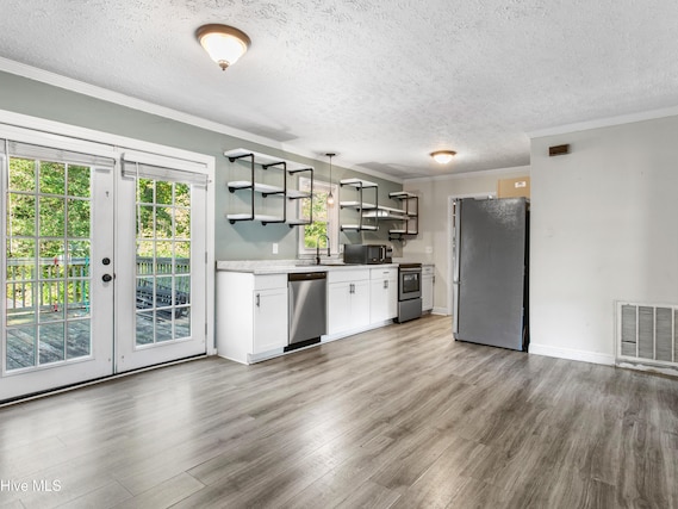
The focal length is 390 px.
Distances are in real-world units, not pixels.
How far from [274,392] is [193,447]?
915 mm

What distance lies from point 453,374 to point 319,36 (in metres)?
2.95

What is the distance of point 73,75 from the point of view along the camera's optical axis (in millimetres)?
3004

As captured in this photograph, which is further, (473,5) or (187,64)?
(187,64)

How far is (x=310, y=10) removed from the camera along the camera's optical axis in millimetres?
2201

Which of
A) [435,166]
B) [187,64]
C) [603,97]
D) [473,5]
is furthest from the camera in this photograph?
[435,166]

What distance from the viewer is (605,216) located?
3982 millimetres

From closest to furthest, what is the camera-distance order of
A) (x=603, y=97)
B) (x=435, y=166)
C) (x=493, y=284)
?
(x=603, y=97) → (x=493, y=284) → (x=435, y=166)

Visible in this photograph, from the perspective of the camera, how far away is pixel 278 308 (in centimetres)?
408

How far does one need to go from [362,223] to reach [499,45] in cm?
412

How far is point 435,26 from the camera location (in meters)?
2.36

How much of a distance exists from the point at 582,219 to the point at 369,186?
9.74ft

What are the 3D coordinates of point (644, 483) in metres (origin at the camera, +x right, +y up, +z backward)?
(1.49, -1.12, -1.93)

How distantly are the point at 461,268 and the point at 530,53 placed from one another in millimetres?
2707

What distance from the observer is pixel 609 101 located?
3543 millimetres

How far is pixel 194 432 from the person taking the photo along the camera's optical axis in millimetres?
2386

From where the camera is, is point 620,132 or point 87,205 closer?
point 87,205

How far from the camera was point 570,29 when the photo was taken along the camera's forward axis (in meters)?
2.39

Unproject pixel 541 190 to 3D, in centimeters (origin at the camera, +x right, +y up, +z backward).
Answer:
(223, 71, -432)

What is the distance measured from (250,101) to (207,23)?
124 centimetres

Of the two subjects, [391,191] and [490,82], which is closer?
[490,82]

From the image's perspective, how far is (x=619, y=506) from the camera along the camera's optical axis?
1754mm

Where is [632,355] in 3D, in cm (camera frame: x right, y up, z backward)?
(284, -98, -381)
